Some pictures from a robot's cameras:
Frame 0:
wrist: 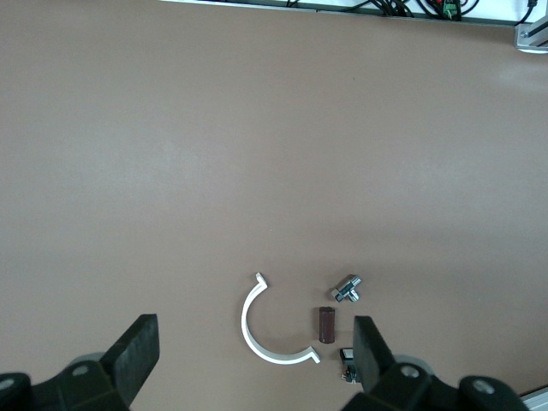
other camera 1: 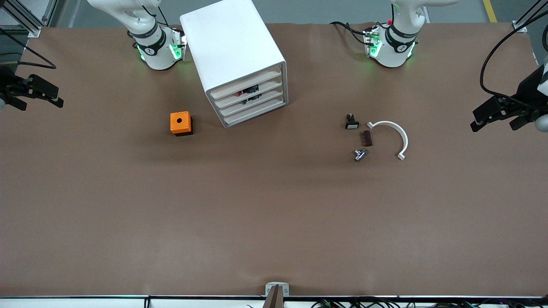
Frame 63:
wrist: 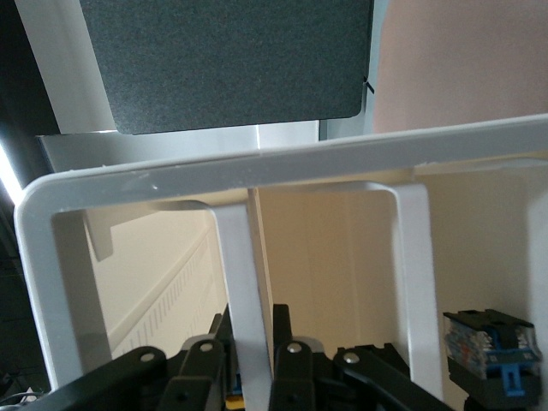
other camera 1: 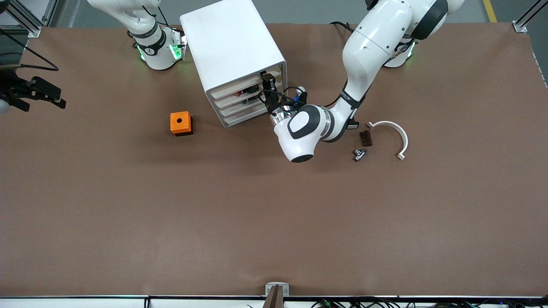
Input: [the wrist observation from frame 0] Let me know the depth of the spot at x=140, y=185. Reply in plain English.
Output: 0.611 m, roughly.
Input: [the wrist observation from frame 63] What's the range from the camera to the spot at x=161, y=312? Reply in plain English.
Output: That's 0.217 m.
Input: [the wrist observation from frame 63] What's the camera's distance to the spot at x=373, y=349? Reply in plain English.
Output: 0.166 m, roughly.
